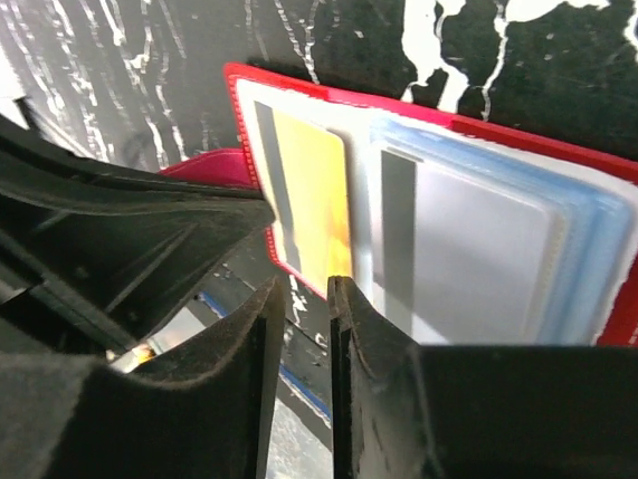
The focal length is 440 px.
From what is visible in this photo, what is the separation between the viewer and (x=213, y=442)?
5.9cm

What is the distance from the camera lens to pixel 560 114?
0.093m

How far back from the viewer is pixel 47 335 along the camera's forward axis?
0.523 ft

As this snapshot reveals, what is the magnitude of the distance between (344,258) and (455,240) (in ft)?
0.192

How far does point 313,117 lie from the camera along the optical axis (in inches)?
5.61

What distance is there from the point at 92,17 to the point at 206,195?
168 mm

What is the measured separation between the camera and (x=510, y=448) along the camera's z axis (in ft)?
0.097

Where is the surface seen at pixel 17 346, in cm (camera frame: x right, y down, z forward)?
(-10.0, 3.5, 14.7)

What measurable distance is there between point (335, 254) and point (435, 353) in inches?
5.43

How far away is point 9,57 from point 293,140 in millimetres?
525

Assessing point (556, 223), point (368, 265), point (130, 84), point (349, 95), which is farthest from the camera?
point (130, 84)

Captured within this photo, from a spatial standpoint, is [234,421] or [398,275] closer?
[234,421]

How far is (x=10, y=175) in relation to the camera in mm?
133

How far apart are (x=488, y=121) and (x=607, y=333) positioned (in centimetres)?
5.8

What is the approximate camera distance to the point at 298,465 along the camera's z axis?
44.9cm

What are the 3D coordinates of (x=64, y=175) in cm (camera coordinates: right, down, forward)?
(-9.3, -2.3, 16.1)

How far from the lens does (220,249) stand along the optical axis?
19.4cm

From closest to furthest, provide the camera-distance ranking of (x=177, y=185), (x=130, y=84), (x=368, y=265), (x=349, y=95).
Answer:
(x=349, y=95) < (x=368, y=265) < (x=177, y=185) < (x=130, y=84)

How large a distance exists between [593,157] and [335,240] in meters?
0.095

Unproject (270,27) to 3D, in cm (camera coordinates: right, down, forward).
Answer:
(-1.6, -7.3, 14.9)

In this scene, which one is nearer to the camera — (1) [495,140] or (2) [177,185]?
(1) [495,140]

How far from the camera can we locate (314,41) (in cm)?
13.7

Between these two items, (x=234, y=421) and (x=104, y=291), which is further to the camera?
(x=104, y=291)
